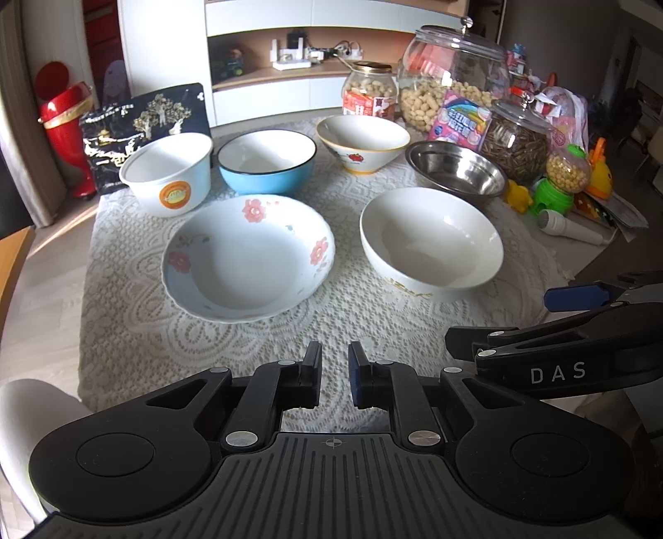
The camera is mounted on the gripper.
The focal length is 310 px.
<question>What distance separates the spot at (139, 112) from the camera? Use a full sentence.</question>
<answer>Relative to the camera, the spot at (139, 112) sits at a depth of 0.379 m.</answer>
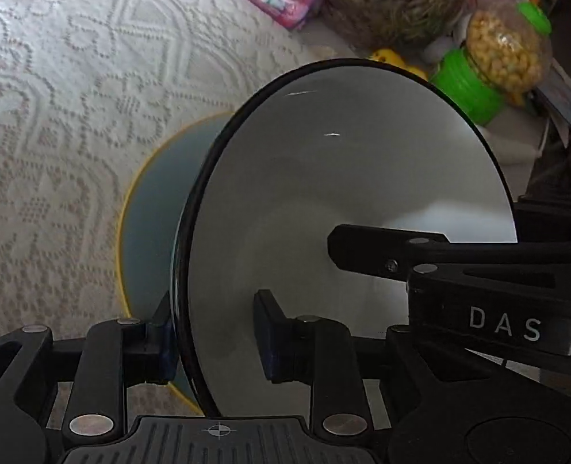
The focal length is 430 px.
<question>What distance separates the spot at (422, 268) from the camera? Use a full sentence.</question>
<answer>Relative to the camera, the spot at (422, 268) sits at a depth of 0.120 m.</answer>
